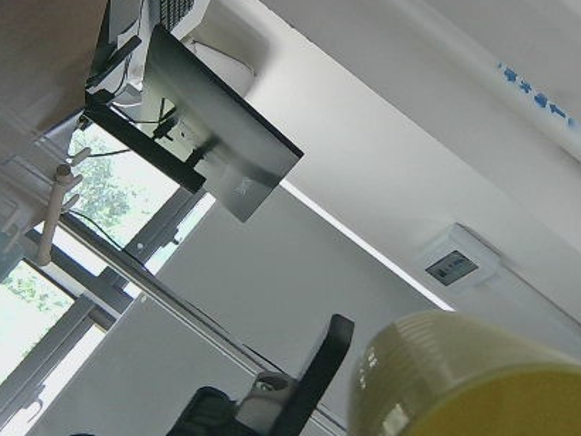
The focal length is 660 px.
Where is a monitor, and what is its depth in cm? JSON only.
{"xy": [211, 128], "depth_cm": 117.3}
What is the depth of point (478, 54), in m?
2.54
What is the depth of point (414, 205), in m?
2.73
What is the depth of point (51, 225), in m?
0.72
